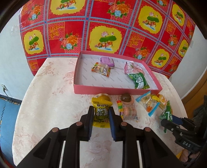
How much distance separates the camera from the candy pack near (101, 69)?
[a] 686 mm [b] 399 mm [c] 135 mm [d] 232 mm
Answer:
d
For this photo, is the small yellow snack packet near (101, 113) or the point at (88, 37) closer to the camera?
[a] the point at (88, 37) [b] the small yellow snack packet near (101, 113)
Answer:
b
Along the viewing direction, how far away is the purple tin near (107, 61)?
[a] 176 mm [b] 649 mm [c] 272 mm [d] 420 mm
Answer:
c
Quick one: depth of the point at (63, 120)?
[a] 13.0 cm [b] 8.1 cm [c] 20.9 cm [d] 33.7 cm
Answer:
a
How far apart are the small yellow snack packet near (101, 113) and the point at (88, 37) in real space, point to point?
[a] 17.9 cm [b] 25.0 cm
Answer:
b
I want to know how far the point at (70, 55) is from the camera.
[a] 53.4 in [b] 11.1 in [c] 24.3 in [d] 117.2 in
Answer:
b
